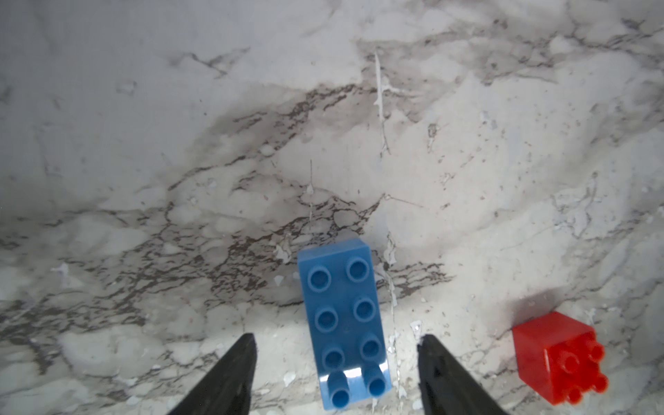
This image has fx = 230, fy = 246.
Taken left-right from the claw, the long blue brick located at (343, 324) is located 0.3 cm to the right.
